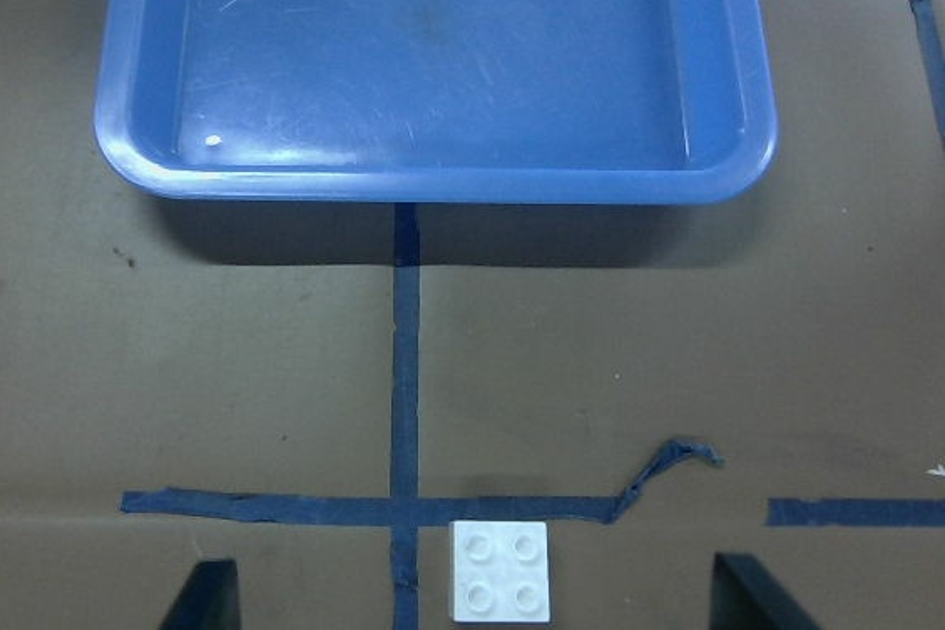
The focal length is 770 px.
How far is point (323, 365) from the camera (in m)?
0.299
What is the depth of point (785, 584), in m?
0.280
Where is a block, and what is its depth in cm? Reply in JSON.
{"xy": [497, 555], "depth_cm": 26.2}
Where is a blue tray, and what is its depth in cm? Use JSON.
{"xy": [522, 49], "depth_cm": 34.6}
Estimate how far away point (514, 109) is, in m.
0.336
